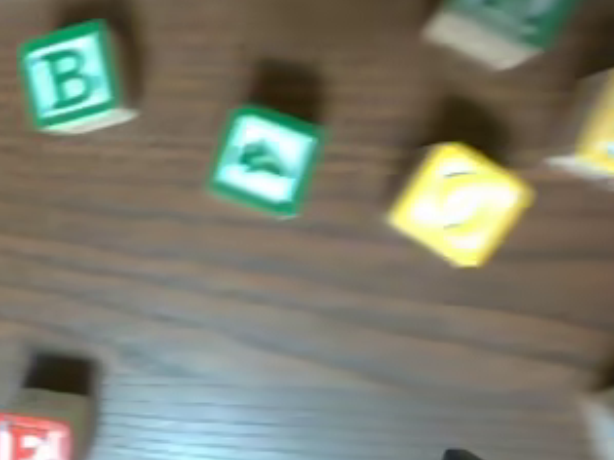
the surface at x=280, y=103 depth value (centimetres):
25
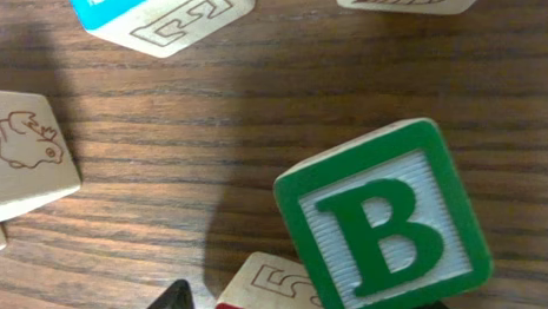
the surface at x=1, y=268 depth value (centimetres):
12
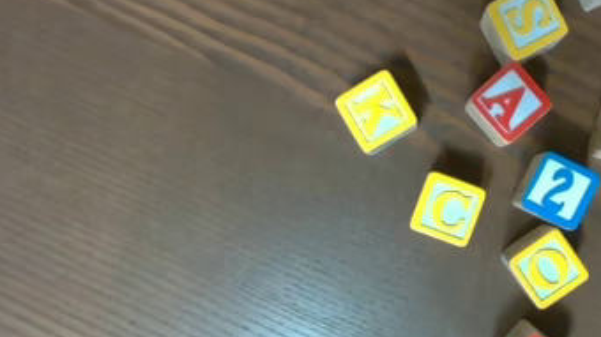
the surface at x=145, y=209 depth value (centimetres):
33
